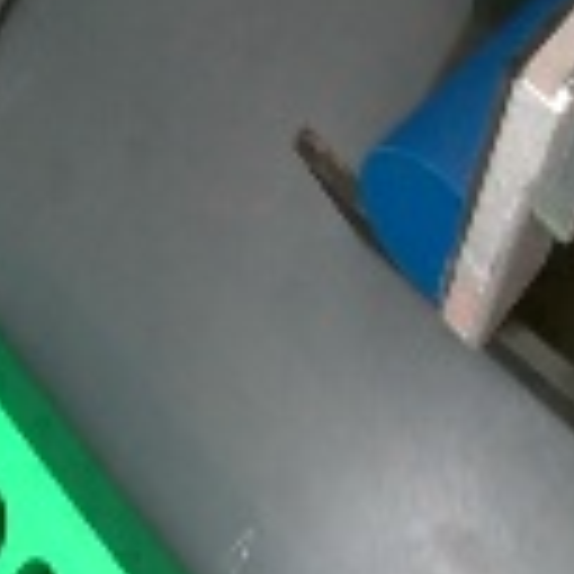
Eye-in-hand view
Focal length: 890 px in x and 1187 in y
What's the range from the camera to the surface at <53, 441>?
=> That's 13.8 in.
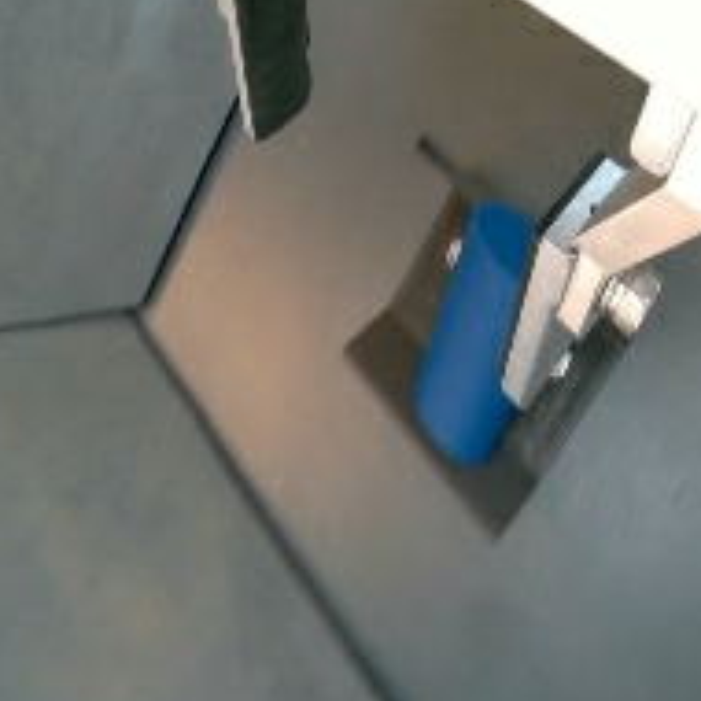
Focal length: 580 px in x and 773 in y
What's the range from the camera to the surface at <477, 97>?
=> That's 13.5 in.
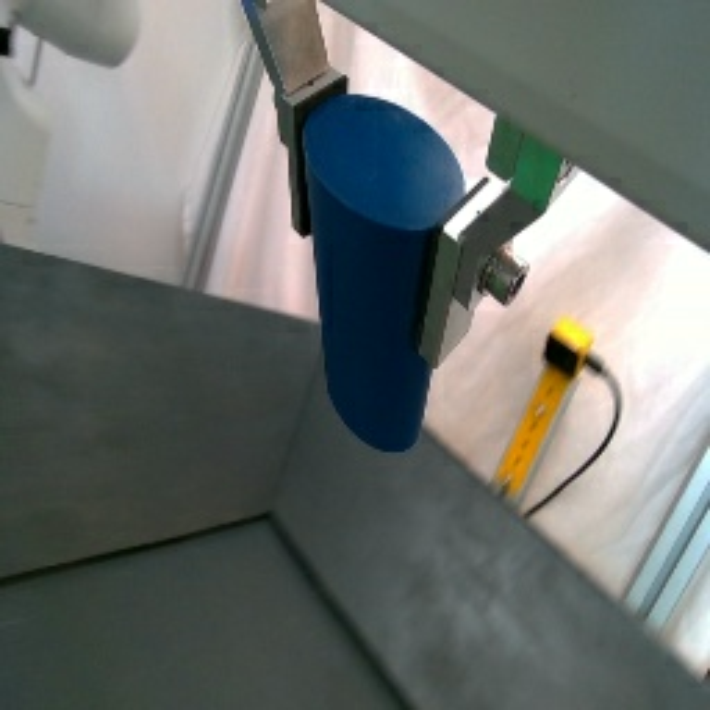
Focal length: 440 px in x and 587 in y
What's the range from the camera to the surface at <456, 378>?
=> That's 25.5 in.
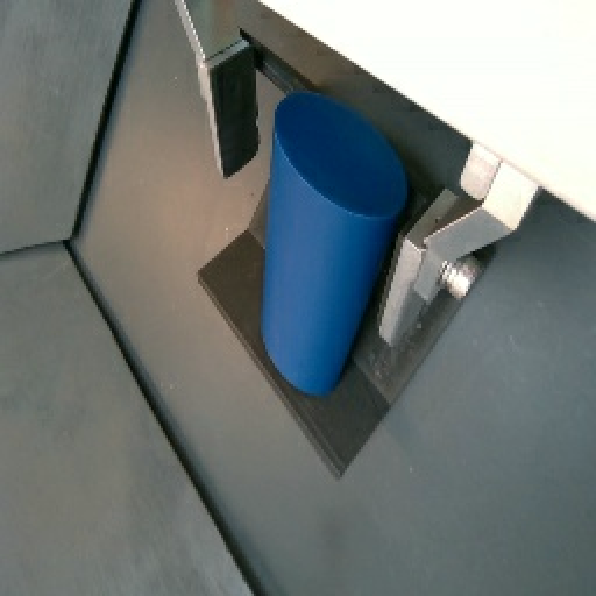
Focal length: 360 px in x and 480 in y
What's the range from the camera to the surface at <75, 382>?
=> That's 12.1 in.
